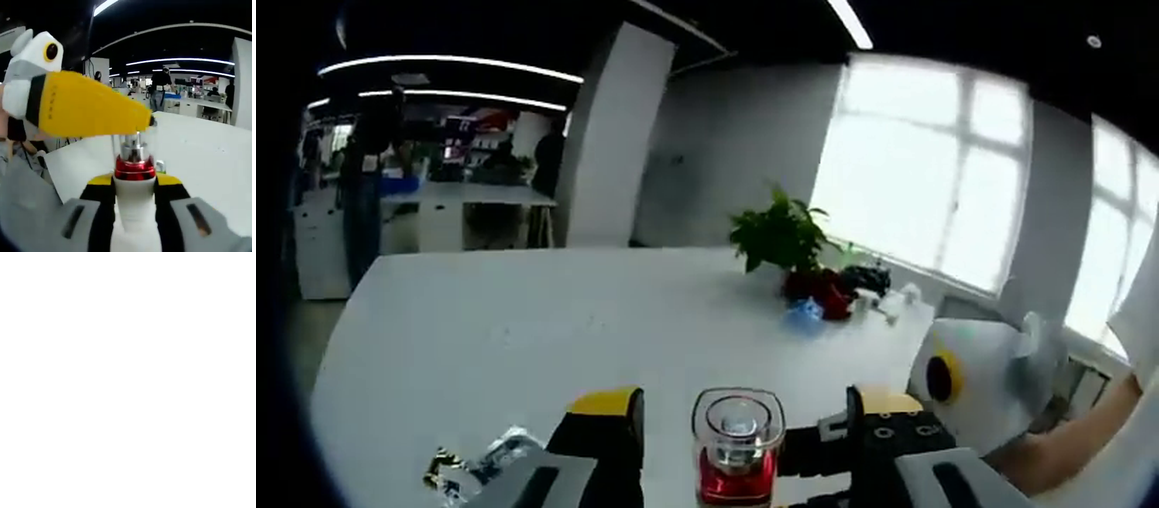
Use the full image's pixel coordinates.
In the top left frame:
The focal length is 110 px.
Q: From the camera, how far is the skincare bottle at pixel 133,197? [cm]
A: 8.5 cm
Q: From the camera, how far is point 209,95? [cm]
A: 286.9 cm
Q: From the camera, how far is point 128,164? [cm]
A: 8.6 cm
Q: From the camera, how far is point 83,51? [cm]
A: 40.1 cm
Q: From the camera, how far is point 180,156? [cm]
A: 41.2 cm
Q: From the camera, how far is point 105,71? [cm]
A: 445.2 cm
